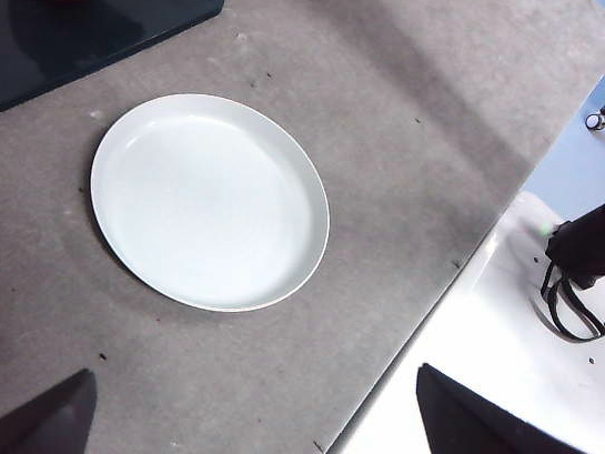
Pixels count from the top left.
Edge to edge, how wide is the plate, in centimeters?
18.8 cm
Give me the depth of the plate. In centimeters, please.
39.7 cm
